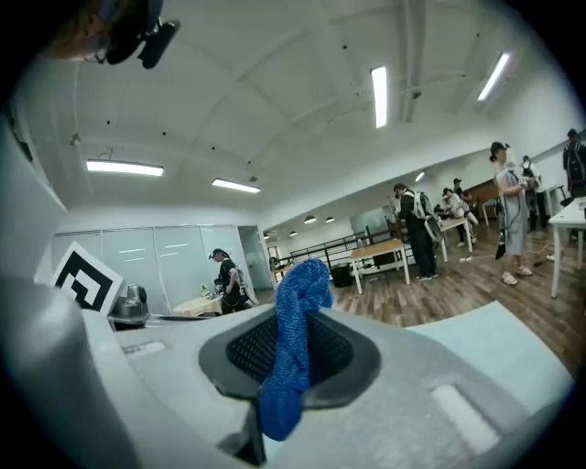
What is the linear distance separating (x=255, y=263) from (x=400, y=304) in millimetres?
3989

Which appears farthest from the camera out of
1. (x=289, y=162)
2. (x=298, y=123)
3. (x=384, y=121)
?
(x=289, y=162)

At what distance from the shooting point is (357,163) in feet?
10.15

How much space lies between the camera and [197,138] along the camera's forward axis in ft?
6.45

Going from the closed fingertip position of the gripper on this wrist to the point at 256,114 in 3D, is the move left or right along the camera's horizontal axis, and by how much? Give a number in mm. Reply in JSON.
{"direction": "left", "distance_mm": 687}

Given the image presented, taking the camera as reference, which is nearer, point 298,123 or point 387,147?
point 298,123

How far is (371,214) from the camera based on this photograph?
18.157ft

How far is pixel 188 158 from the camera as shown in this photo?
2.17 metres

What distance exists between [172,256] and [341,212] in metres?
5.63

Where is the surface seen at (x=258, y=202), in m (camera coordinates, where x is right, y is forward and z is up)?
(-1.286, 4.678, 1.170)

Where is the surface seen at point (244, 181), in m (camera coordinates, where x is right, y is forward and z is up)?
(-1.511, 3.766, 1.604)

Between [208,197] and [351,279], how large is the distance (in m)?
4.17

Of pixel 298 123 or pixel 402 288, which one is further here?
pixel 298 123

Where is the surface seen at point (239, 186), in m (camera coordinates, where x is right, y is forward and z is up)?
(-1.177, 2.692, 1.050)

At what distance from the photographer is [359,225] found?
571.7 centimetres

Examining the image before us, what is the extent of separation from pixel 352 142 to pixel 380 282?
347.8 cm

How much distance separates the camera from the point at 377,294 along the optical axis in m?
2.06

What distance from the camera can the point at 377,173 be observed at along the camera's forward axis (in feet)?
9.49

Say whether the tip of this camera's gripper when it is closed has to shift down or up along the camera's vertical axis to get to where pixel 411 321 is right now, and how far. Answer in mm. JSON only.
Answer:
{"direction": "down", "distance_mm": 907}

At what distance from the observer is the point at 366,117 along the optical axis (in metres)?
2.33

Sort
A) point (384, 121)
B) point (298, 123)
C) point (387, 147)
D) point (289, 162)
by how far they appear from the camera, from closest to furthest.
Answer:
point (384, 121), point (298, 123), point (387, 147), point (289, 162)

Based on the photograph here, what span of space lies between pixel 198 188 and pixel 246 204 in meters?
1.58

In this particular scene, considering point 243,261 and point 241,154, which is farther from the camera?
point 243,261

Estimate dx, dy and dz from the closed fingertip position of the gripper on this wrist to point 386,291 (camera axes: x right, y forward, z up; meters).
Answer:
(1.585, 1.913, -0.906)

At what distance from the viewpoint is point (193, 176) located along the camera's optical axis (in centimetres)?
274.8

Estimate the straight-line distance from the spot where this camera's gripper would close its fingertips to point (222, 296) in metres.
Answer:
2.45

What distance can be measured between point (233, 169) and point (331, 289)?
3.79m
